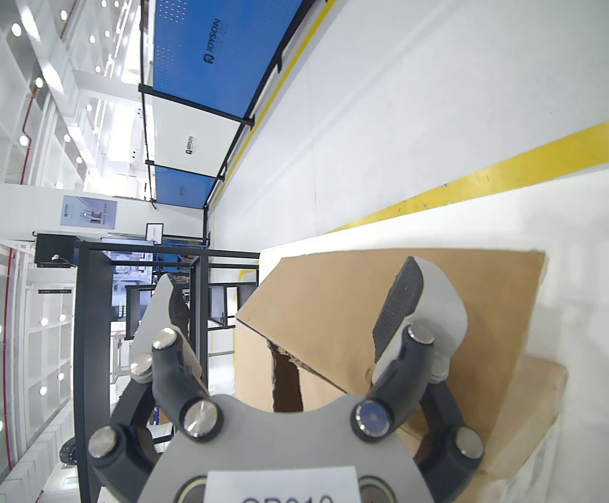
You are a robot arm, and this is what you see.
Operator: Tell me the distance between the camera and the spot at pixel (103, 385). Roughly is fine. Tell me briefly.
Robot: Around 0.8 m.
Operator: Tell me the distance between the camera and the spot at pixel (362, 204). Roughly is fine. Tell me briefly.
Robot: Around 1.1 m.
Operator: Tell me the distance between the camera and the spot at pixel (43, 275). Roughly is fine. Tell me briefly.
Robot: Around 3.8 m.
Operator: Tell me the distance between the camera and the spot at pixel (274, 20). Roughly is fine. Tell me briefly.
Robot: Around 1.6 m.
